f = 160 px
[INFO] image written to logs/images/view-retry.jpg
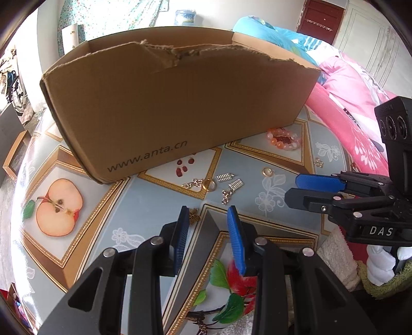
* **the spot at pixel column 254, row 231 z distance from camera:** 8.9cm
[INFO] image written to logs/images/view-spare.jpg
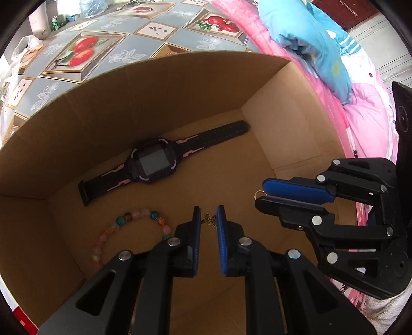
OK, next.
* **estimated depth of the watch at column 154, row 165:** 15.0cm
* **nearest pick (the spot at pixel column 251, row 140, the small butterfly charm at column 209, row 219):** the small butterfly charm at column 209, row 219
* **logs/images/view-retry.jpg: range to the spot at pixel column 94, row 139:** 8.7cm
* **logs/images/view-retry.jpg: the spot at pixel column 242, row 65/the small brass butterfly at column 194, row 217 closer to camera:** the spot at pixel column 242, row 65
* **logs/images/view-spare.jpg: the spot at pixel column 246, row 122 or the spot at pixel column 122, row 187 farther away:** the spot at pixel column 246, row 122
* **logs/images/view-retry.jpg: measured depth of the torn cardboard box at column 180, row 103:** 10.4cm
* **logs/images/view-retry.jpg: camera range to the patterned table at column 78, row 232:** 9.9cm
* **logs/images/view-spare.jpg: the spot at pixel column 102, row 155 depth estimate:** 12.8cm
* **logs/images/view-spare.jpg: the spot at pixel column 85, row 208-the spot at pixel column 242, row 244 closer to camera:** the spot at pixel column 242, row 244
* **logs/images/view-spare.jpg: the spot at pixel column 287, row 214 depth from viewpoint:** 9.6cm
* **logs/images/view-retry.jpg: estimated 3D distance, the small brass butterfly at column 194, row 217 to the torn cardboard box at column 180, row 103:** 9.1cm
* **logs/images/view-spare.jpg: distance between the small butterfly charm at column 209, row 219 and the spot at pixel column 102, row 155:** 13.3cm
